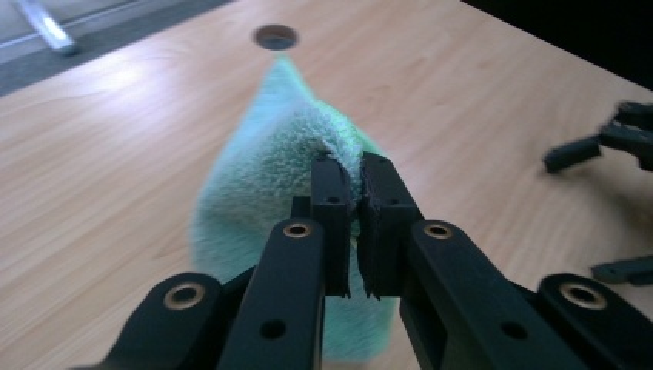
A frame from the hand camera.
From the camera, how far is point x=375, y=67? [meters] 0.348 metres.
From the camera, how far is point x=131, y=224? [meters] 0.227 metres.
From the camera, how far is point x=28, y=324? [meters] 0.188 metres.
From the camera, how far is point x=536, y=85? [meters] 0.357 metres.
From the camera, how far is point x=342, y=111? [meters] 0.306 metres.
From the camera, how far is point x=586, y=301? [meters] 0.059 metres.
